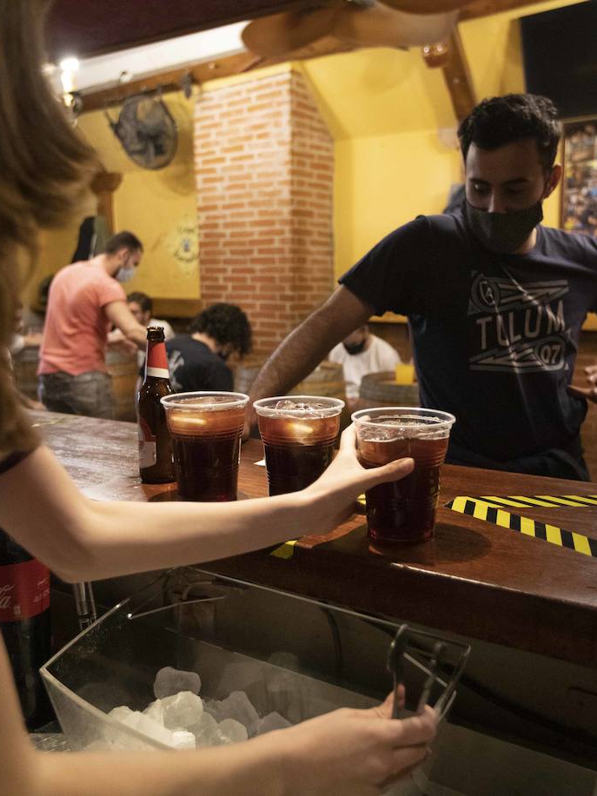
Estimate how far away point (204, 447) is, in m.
1.268
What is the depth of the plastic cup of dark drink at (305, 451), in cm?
120.8
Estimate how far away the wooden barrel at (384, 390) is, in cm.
389.6
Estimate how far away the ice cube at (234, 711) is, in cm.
102.5
